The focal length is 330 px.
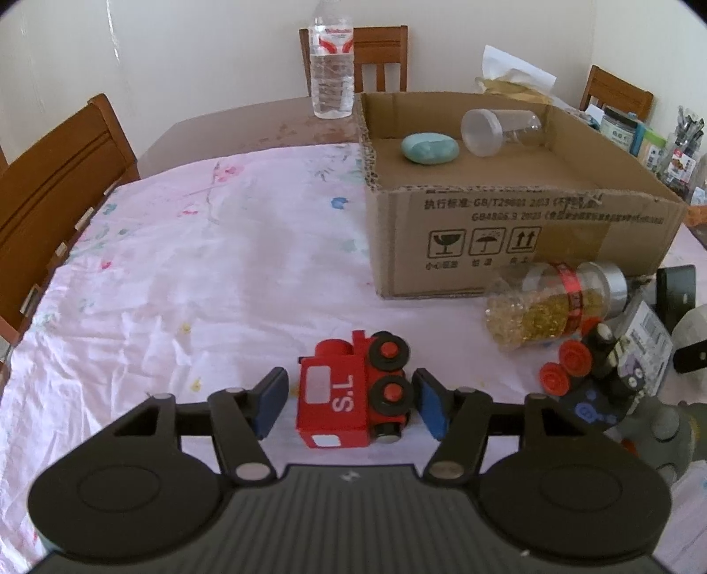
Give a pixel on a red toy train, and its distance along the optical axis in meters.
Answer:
(353, 392), 0.126 meters

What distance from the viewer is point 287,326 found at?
186 mm

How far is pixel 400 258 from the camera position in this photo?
174mm

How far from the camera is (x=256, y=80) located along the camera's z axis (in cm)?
100.5

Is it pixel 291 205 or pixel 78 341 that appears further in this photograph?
pixel 291 205

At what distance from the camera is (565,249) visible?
6.70 inches

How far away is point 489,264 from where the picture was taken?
0.18 meters

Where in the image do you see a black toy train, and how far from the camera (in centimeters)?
(587, 379), 12.3 centimeters

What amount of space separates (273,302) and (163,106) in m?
1.30

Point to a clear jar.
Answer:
[496,128]

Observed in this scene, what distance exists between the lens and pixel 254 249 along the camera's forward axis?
0.760 feet

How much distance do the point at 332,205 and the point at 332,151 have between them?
0.369ft

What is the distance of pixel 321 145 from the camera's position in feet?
1.16

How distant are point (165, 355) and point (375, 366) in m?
0.13

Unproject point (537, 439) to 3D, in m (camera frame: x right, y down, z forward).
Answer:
(0.046, 0.035, 0.066)

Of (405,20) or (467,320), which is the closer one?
(467,320)

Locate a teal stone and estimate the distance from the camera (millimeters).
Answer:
(428,149), 282 millimeters

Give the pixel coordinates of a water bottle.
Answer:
(331, 66)

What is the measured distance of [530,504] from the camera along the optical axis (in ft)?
0.15

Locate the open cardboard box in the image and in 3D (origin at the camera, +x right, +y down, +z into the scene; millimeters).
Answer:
[521,229], at (94, -37, 160)

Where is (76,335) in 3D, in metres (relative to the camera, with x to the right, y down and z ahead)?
(-0.204, 0.029, 0.182)

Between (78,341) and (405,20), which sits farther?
(405,20)

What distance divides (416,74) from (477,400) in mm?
1328
